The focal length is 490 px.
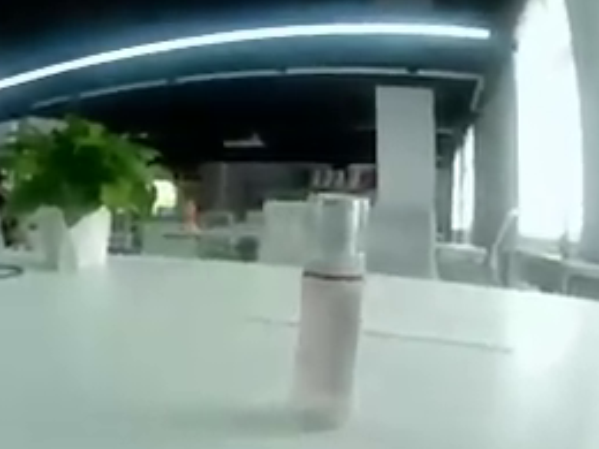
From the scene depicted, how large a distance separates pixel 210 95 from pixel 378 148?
192.8 centimetres

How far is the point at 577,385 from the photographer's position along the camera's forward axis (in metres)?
0.359

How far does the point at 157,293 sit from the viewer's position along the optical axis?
692 mm

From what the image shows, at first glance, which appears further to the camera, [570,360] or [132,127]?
[132,127]

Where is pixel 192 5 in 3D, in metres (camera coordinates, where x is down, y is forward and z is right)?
(-1.774, 3.578, -0.733)

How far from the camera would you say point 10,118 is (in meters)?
4.648

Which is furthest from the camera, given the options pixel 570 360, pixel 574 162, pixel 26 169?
pixel 574 162

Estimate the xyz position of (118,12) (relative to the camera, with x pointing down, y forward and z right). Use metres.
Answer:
(-1.782, 3.526, -1.321)

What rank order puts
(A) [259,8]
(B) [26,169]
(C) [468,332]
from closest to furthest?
(C) [468,332]
(B) [26,169]
(A) [259,8]

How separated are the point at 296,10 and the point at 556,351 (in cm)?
378.5

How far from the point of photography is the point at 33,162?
815 millimetres

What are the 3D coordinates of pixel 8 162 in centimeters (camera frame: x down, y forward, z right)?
(-14.5, 83.1, -55.2)

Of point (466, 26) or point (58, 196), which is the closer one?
point (58, 196)

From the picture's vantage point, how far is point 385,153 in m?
5.524

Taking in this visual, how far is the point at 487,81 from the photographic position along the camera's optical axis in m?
4.866

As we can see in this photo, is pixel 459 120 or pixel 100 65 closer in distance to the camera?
pixel 100 65

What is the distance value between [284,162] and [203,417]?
5.226 meters

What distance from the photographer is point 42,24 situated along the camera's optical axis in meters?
3.437

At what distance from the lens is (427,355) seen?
0.429 m

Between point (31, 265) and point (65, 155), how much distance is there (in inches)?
12.06

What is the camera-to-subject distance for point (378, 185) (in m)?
5.504

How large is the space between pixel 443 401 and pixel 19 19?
4.161 metres

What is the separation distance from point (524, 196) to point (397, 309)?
138.82 inches
